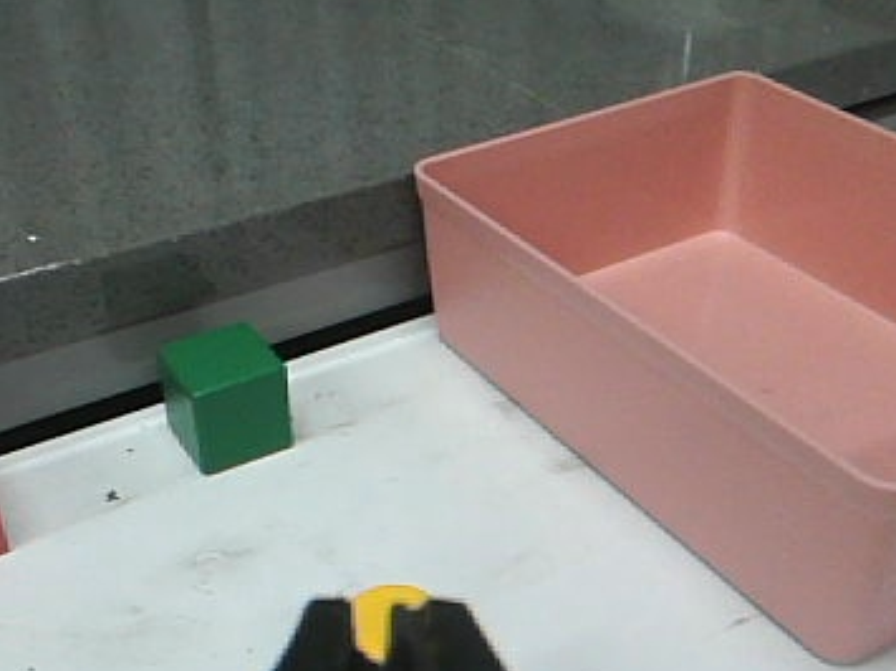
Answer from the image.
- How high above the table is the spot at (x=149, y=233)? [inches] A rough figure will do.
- 4in.
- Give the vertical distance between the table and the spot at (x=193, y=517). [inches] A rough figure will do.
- 0in.
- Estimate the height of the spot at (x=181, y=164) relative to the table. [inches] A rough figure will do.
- 4in.
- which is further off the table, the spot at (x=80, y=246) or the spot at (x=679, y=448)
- The spot at (x=80, y=246).
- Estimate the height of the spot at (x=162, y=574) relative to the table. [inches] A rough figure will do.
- 0in.
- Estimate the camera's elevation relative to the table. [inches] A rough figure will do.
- 15in.
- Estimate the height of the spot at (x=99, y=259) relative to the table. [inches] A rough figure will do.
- 4in.
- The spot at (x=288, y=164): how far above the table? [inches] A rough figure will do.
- 4in.
